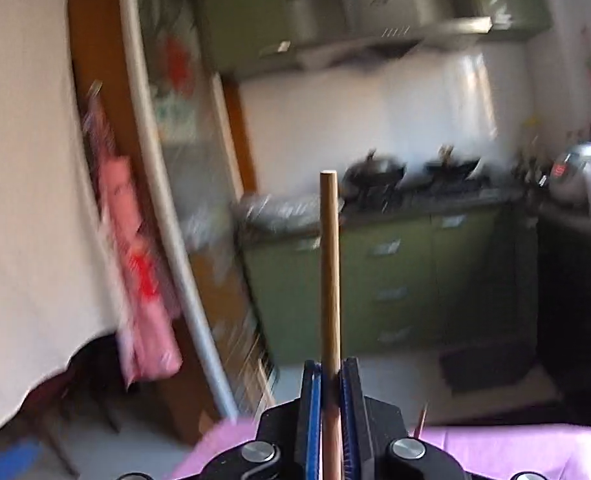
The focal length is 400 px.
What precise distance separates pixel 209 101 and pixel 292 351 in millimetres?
1328

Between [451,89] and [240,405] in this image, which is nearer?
[240,405]

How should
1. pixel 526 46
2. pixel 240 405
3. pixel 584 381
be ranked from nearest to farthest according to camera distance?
pixel 584 381
pixel 240 405
pixel 526 46

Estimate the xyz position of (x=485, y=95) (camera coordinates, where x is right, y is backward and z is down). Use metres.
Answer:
(1.085, -2.037, -0.874)

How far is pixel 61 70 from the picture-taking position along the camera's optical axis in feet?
3.95

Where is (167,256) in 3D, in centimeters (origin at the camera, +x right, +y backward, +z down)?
(-43.8, -131.2, 5.1)

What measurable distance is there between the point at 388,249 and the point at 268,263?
0.56 meters

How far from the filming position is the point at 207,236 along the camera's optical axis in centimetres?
160.1

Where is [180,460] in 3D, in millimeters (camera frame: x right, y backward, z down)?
(-529, -1524, 961)

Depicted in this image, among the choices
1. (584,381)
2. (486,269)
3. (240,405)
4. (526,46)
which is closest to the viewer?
(584,381)

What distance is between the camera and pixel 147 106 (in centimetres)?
120.7

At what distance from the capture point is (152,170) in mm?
1240

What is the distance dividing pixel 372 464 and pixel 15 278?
118.1 centimetres

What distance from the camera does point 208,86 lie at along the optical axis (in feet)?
6.13

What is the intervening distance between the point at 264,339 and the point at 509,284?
1.26m

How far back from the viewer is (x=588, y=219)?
104.3 centimetres

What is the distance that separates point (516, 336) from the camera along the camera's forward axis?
69.95 inches

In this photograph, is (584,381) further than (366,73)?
No

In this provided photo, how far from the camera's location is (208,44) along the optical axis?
6.047 feet

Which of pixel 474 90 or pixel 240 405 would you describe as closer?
pixel 240 405

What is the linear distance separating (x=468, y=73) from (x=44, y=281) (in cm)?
229.2

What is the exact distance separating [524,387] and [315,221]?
124.1 cm

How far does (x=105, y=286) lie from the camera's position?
126.7cm
